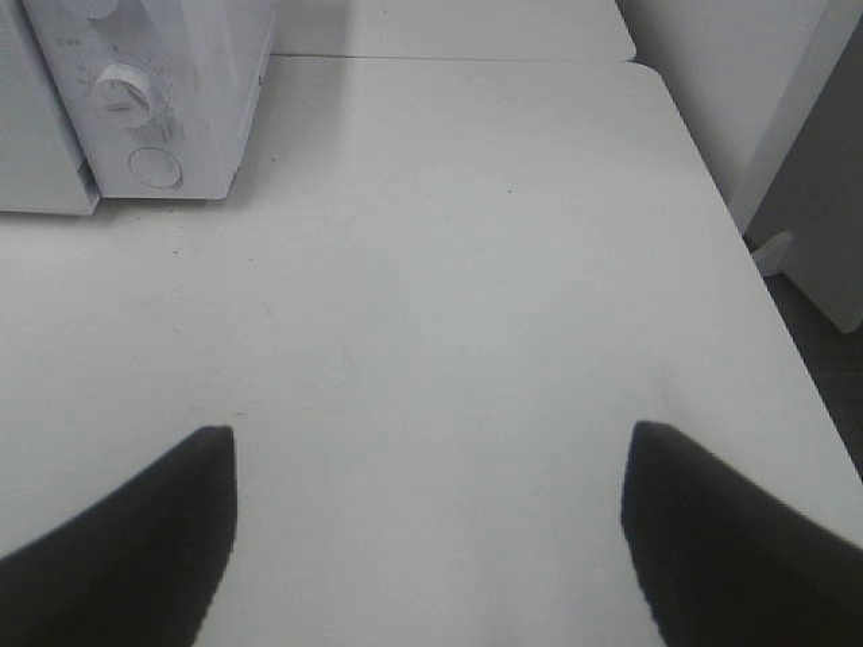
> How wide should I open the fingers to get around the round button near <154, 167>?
about 37 mm
